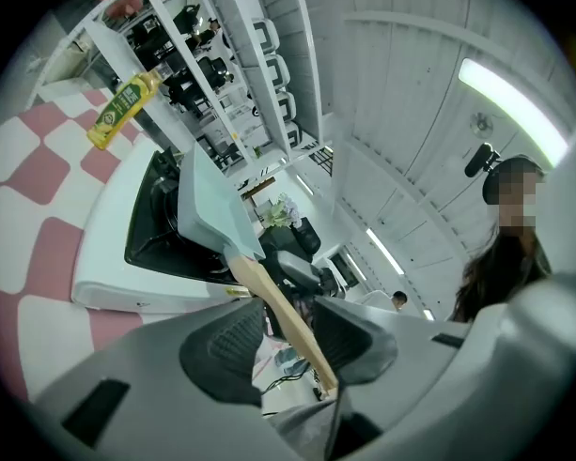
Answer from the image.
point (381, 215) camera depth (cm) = 277
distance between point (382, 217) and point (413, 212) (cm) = 88
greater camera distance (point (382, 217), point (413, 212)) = point (382, 217)
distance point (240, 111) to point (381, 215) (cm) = 582
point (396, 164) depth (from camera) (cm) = 173
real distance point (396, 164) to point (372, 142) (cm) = 55
